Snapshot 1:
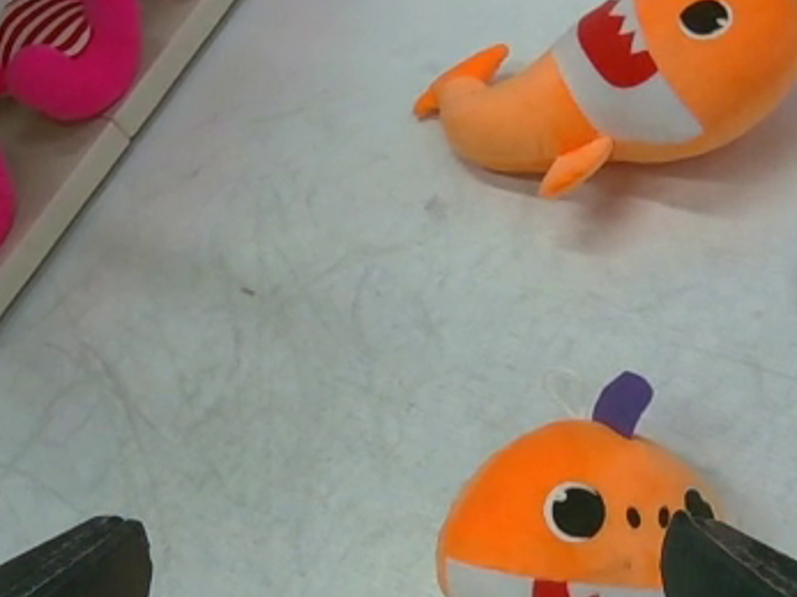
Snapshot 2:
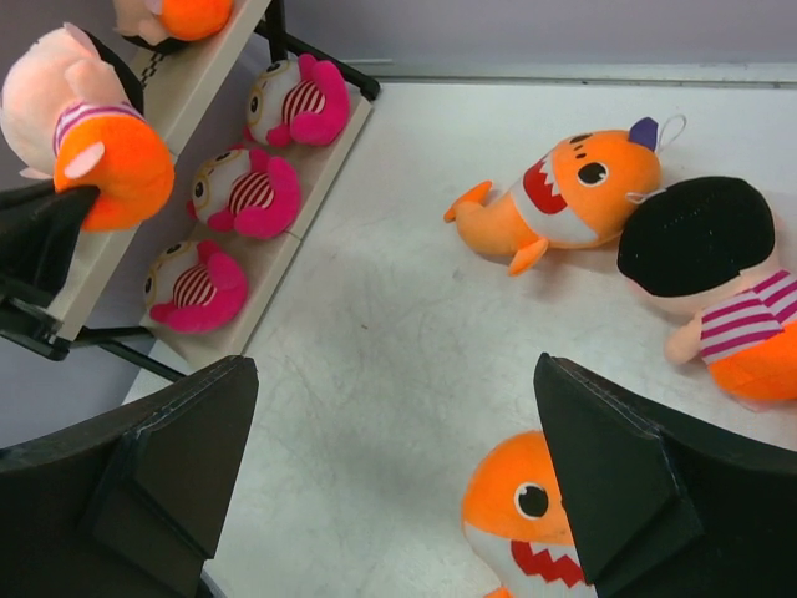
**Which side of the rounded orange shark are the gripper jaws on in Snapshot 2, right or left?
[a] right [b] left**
b

